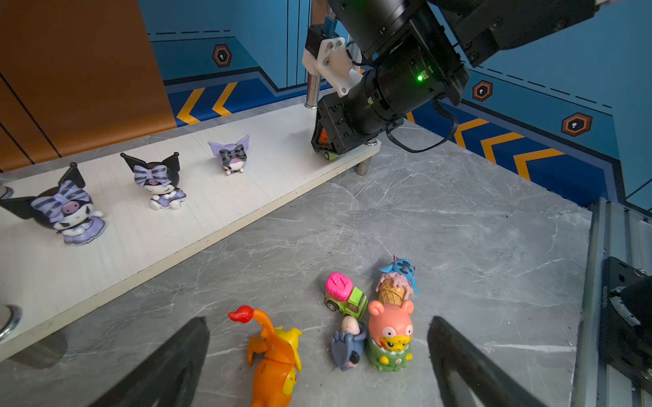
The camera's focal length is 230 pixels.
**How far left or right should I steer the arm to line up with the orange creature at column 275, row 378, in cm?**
3.4 centimeters left or so.

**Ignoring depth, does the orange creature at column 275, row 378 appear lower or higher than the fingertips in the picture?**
In the picture, the orange creature at column 275, row 378 appears lower than the fingertips.

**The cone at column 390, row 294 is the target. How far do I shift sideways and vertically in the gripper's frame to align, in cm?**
Move 8.6 centimeters right and 12.1 centimeters down.

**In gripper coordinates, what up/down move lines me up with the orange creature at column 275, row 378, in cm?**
Go 12.3 centimeters down.

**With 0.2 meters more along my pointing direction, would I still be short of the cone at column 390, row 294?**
No

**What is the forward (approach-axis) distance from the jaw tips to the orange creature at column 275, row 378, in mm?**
The orange creature at column 275, row 378: 47 millimeters.

